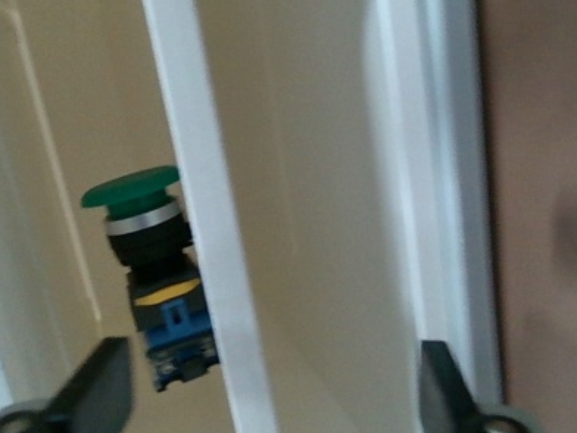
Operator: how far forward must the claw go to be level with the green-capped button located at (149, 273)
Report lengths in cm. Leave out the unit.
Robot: 5.1
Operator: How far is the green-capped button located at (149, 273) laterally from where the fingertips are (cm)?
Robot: left 5.0
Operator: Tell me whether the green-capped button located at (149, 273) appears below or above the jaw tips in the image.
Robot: above
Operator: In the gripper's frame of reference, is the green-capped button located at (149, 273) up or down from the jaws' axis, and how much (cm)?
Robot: up 1.6
